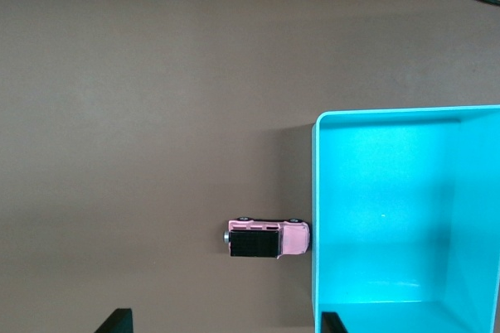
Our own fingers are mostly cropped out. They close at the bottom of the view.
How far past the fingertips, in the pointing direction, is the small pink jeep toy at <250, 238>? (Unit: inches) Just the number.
12.0

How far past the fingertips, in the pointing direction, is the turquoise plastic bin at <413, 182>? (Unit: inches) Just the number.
13.2

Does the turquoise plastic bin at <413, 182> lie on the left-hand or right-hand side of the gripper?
right

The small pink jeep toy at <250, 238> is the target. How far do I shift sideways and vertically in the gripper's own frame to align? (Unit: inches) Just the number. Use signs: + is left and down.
-0.5, 1.2

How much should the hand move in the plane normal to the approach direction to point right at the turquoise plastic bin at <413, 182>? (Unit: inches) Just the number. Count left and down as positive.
-10.4, -1.9

